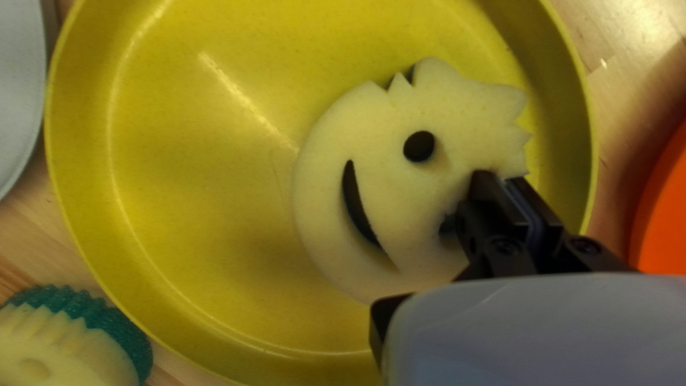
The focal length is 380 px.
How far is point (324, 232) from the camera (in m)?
0.172
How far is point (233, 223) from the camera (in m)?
0.209
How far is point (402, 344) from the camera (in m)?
0.070
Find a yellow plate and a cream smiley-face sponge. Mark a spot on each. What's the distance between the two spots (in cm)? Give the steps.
Yellow plate: at (179, 178), depth ≈ 20.0 cm
Cream smiley-face sponge: at (378, 128), depth ≈ 15.8 cm
Gap across the image ≈ 10.3 cm
Depth gap = 20.0 - 15.8 = 4.2 cm
Distance = √(gap across the image² + depth gap²) = √(10.3² + 4.2²) = 11.1 cm
